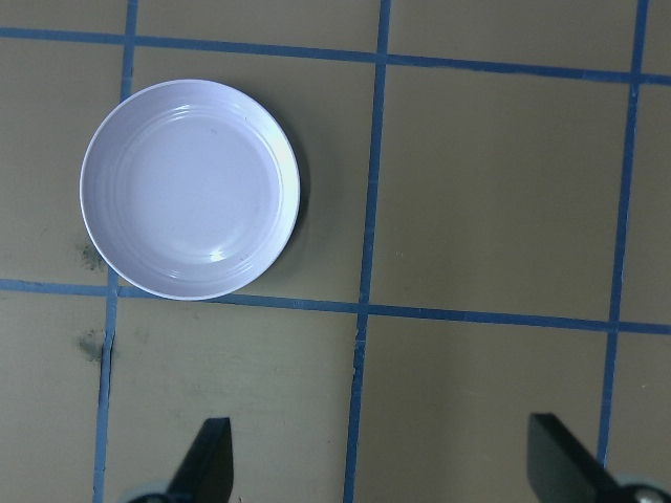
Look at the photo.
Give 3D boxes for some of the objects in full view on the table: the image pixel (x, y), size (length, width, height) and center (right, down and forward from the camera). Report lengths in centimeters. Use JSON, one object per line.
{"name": "white plate", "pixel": [189, 189], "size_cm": [19.2, 19.1, 2.2], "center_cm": [-13.1, -5.5, 45.0]}

